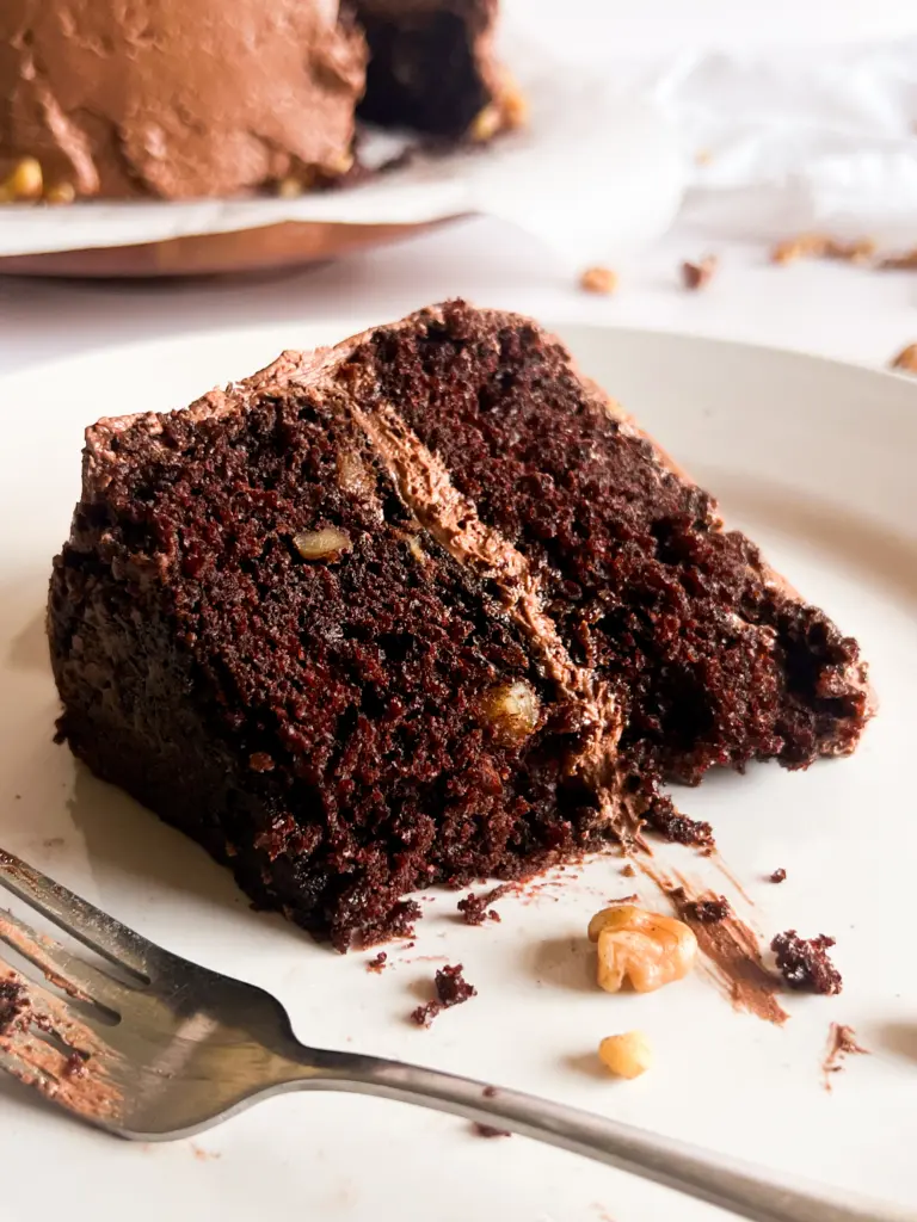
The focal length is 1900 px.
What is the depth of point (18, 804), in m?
0.26
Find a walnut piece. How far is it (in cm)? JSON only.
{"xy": [641, 949], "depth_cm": 23.7}
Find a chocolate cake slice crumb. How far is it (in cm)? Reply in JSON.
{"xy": [677, 825], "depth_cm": 26.0}
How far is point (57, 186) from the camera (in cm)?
37.9
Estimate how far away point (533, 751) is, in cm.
26.0
